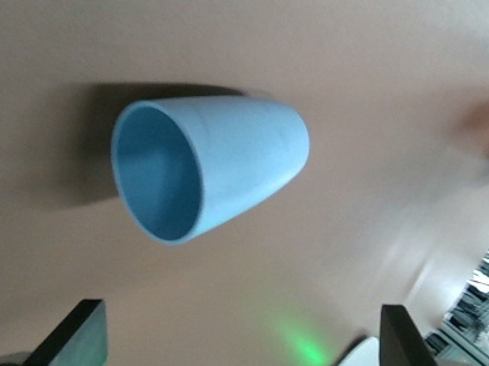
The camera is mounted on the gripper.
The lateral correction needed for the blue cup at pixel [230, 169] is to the left.
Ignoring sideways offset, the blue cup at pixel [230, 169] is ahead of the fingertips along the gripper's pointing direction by 0.08 m.
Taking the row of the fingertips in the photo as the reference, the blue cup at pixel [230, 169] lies above it.
